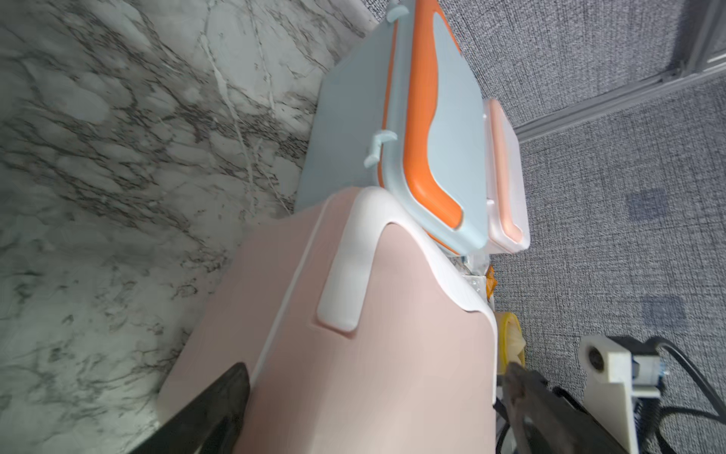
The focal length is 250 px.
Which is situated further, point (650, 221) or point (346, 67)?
point (650, 221)

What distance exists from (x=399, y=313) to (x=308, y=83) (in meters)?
0.288

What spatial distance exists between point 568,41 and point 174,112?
2.380 ft

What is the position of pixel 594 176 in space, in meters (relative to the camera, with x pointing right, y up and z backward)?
(0.603, 0.139, -0.681)

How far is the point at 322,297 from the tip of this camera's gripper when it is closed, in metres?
0.034

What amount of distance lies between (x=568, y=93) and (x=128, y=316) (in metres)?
0.938

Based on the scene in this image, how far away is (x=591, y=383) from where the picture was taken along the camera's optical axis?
0.761ft

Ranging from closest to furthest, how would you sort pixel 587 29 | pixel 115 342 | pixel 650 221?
pixel 115 342 → pixel 587 29 → pixel 650 221

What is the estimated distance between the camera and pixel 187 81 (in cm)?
20.9

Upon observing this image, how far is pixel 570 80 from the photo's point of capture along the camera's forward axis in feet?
2.068

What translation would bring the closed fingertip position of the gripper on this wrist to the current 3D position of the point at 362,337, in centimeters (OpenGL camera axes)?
(-0.4, 0.8, -1.3)

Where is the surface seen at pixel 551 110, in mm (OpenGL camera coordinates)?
(525, 328, -735)

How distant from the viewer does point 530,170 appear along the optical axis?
78.9 centimetres

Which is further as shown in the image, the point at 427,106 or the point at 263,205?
the point at 263,205

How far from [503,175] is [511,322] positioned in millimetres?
415

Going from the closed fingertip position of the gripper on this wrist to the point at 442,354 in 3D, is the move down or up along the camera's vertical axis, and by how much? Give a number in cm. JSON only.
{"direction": "down", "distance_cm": 2.0}

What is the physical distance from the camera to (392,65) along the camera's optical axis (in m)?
0.214

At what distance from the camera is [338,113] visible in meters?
0.259

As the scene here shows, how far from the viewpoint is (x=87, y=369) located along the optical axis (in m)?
0.149

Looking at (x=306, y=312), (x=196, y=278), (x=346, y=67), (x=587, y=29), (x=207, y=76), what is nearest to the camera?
(x=306, y=312)

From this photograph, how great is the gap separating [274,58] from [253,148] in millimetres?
106

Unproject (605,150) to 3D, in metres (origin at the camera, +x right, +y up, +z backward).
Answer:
(0.626, 0.202, -0.675)

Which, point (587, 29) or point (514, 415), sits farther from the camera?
point (587, 29)

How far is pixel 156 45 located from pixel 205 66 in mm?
33

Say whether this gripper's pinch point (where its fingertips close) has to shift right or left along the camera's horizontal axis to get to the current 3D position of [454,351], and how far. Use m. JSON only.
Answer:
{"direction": "right", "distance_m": 0.055}

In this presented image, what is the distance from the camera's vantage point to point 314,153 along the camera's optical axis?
0.889ft

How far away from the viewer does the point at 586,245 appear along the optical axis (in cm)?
67.1
